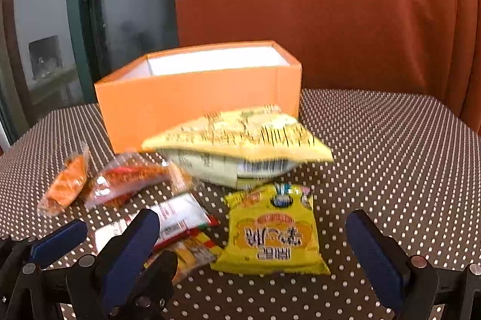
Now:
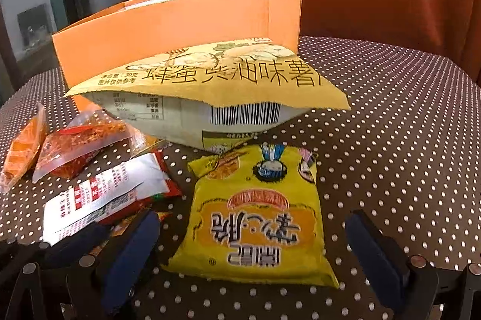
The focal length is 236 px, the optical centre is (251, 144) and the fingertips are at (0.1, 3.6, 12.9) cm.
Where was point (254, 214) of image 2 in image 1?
[273, 228]
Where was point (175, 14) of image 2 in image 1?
[206, 83]
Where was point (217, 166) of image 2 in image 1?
[245, 199]
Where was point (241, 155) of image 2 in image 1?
[261, 192]
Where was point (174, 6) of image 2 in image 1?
[205, 77]
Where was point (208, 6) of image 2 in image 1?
[232, 78]
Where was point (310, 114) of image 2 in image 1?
[308, 164]
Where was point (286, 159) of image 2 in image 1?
[292, 194]
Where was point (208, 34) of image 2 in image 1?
[231, 99]
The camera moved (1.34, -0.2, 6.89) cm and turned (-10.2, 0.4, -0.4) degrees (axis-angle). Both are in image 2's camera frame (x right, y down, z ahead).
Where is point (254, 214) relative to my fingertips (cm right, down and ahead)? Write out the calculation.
In image 1: (273, 228)
Lens distortion: too large to triangulate
Depth by eye: about 11.7 cm
Right of the camera = (x - centre x) * depth / focal length = (254 - 251) * 11.7 / 236 = 0.1 cm
Down from the camera = (y - centre y) * depth / focal length = (214 - 144) * 11.7 / 236 = 3.5 cm
From the fingertips = (right, down, depth) - fingertips = (0.1, 3.5, 11.7) - (0.1, 3.6, 12.9) = (0.0, -0.1, -1.2) cm
Between the fingers? yes
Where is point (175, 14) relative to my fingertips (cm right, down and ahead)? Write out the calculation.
In image 1: (206, 83)
Lens distortion: too large to triangulate
Depth by eye: about 18.0 cm
Right of the camera: about -6.9 cm
Down from the camera: about -11.7 cm
From the fingertips = (right, down, depth) - fingertips = (-6.9, -11.7, 18.0) - (0.1, 3.6, 12.9) = (-7.0, -15.3, 5.1) cm
Between the fingers? no
